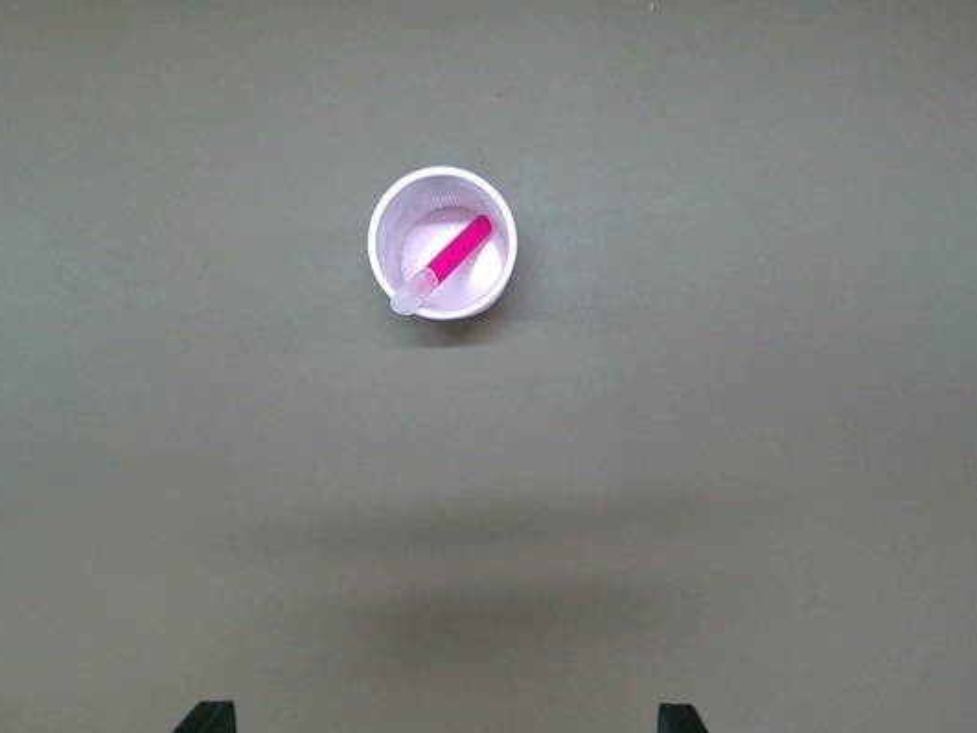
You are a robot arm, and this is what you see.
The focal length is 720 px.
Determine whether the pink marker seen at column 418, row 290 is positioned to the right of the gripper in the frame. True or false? false
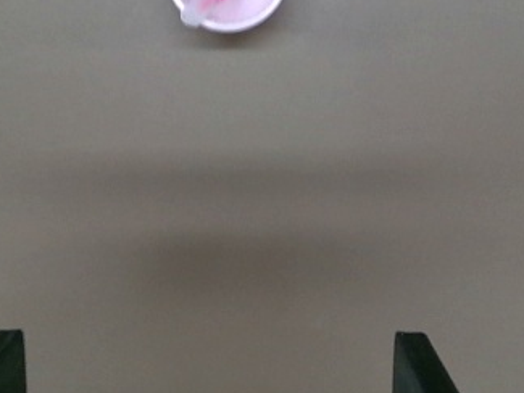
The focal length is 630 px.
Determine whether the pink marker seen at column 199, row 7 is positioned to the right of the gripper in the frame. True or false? false
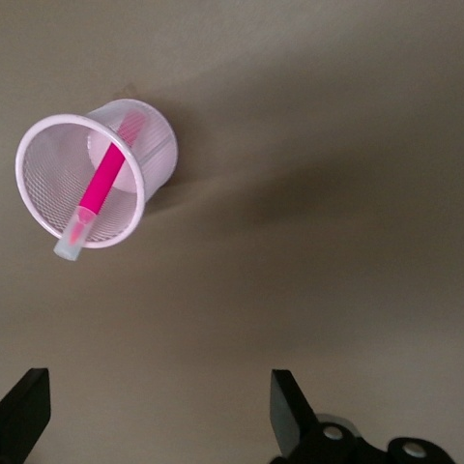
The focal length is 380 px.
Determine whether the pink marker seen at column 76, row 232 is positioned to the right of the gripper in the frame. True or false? false
